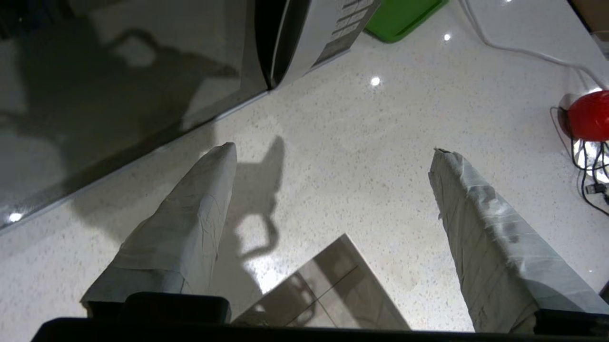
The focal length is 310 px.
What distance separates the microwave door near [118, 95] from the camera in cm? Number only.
19.5
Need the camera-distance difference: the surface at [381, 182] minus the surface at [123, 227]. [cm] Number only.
8.7
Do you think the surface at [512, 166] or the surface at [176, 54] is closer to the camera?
surface at [176, 54]
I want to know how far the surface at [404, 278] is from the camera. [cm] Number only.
38.2
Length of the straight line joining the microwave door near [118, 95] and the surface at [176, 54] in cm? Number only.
4.6
